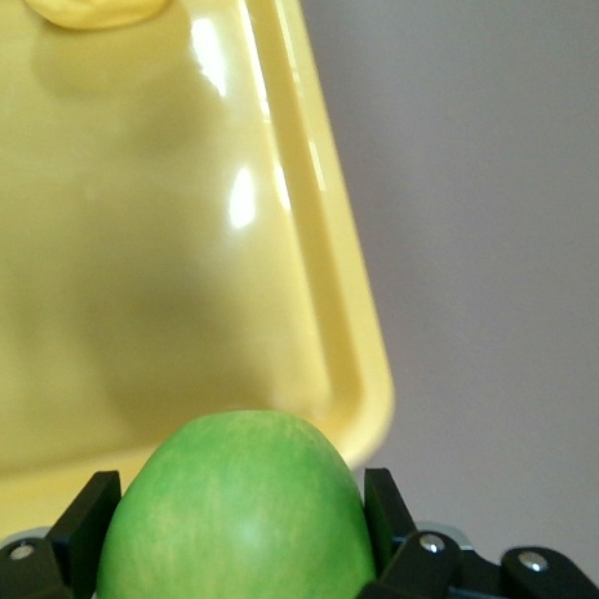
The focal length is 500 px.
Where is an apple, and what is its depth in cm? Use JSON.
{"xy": [239, 518], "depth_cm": 11.4}
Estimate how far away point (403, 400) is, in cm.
26.3
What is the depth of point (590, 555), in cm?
25.4
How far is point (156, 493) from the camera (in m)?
0.120
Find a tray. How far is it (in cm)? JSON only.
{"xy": [110, 253], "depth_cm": 26.5}
